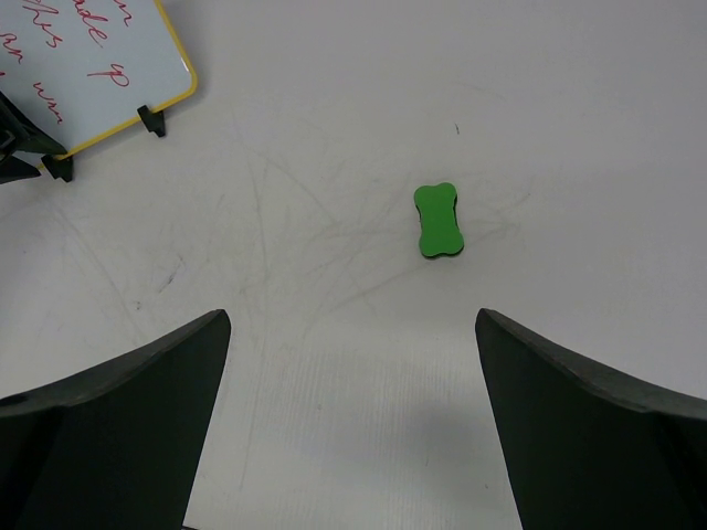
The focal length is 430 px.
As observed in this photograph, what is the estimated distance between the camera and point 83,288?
515mm

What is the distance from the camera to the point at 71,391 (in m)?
0.081

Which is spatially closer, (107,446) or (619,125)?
(107,446)

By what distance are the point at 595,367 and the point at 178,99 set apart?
0.570m

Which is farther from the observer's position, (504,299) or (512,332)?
(504,299)

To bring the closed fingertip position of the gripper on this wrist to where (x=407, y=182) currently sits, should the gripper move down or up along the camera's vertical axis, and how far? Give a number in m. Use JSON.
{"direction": "up", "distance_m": 0.107}

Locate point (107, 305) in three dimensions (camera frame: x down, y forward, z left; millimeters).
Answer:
(40, 498, 288)

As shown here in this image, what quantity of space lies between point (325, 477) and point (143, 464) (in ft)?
1.056

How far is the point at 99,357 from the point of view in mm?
480

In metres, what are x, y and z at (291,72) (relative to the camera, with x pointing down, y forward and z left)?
(-0.242, 0.522, 0.078)

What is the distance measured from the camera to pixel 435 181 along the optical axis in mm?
429

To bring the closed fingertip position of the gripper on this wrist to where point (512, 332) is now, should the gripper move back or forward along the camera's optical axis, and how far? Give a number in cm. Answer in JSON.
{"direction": "back", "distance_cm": 3.0}

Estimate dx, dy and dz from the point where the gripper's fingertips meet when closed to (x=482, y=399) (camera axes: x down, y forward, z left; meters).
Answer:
(0.091, 0.214, -0.109)

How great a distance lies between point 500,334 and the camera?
127mm

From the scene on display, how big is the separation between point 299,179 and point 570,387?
0.420 m

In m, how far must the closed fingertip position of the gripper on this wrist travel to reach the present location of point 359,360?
0.260

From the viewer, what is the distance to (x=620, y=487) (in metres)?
0.071

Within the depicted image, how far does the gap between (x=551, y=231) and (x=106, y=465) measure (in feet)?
1.269

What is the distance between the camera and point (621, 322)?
352 millimetres

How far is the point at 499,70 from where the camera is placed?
44.6cm

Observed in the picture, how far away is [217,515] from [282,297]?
8.32 inches

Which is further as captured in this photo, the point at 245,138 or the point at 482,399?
the point at 245,138

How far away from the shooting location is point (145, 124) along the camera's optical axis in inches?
20.90

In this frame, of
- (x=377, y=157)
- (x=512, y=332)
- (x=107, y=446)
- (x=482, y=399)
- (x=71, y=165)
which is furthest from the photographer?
(x=71, y=165)

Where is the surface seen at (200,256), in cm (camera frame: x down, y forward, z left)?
(-1.6, 48.2, 17.3)

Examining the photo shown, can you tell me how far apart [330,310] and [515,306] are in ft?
0.558

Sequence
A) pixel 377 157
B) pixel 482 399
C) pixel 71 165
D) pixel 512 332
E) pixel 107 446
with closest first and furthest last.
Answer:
pixel 107 446
pixel 512 332
pixel 482 399
pixel 377 157
pixel 71 165
